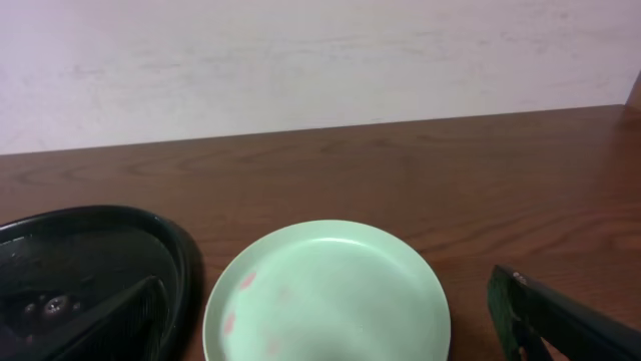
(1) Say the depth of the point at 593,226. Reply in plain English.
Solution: The camera is separated from the point at 593,226 by 13.4 inches.
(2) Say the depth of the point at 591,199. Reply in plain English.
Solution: The camera is separated from the point at 591,199 by 14.9 inches.
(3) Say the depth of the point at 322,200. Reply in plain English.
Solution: The camera is separated from the point at 322,200 by 16.5 inches.
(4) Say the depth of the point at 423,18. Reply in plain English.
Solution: The camera is separated from the point at 423,18 by 20.6 inches.
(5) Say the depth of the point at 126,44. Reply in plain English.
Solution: The camera is separated from the point at 126,44 by 20.7 inches.
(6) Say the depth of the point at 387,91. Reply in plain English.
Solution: The camera is separated from the point at 387,91 by 23.0 inches.
